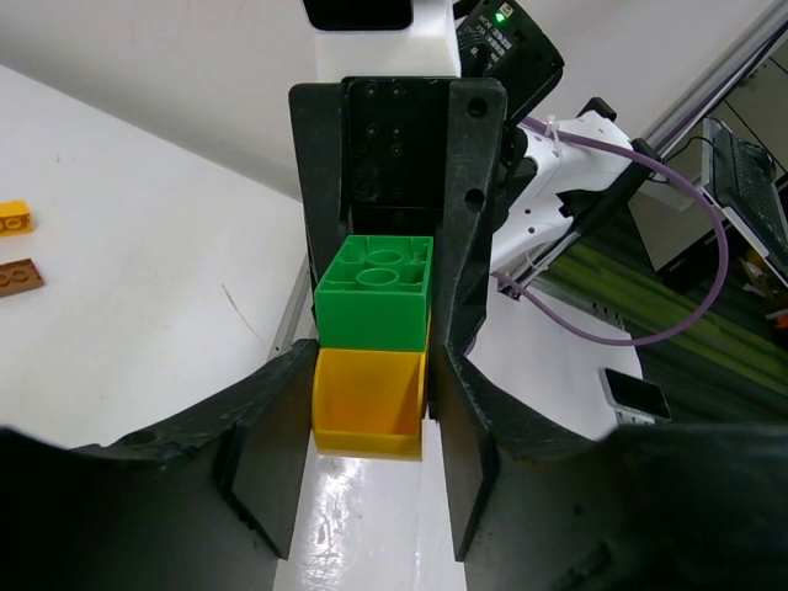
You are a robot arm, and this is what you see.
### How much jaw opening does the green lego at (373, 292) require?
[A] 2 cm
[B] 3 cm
B

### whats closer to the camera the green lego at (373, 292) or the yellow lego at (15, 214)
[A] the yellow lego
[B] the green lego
B

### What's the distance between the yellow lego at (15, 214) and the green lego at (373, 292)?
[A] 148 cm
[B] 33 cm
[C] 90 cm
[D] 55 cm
D

